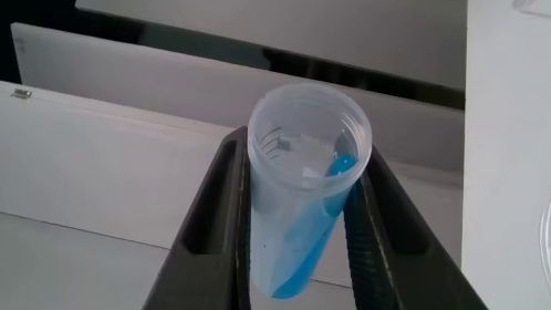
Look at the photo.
1. Depth reading at the point at <343, 279>?
A. 0.62 metres
B. 1.07 metres
B
2. How far away from the viewer does the point at <176, 37> sit?
A. 1.49 metres
B. 2.26 metres
A
3. What distance separates the point at <59, 174> from the camera?
A. 0.59 metres
B. 0.99 metres
C. 1.66 metres
B
4. The point at <544, 30> — depth?
A. 0.14 metres
B. 0.06 metres
C. 0.30 metres
C
